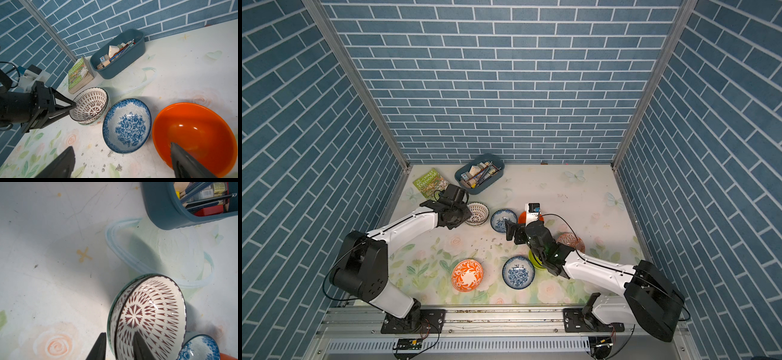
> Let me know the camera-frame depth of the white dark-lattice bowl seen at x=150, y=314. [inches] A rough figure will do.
6 inches
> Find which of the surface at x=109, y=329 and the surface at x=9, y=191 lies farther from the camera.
the surface at x=9, y=191
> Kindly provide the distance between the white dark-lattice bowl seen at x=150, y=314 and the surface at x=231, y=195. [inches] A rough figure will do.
12 inches
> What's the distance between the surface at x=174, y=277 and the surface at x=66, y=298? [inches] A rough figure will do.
8 inches
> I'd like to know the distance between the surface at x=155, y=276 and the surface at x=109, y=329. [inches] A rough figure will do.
3 inches
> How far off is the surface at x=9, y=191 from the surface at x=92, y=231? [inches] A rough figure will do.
4 inches
